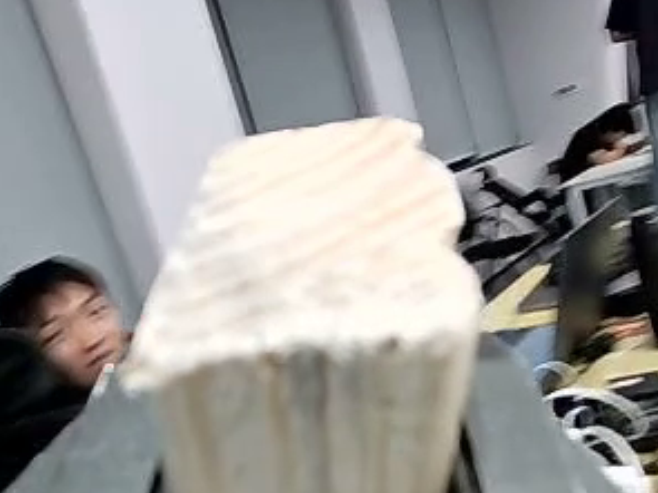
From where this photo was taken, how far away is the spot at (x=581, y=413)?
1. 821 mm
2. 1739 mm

1

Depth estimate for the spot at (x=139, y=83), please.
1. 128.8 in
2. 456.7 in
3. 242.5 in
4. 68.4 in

4

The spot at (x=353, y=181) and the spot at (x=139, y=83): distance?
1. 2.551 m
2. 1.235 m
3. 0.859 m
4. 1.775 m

4

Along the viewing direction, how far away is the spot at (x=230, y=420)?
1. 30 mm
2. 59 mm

2

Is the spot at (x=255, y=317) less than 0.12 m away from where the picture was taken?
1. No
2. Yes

2

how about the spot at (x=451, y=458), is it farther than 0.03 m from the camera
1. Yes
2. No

1

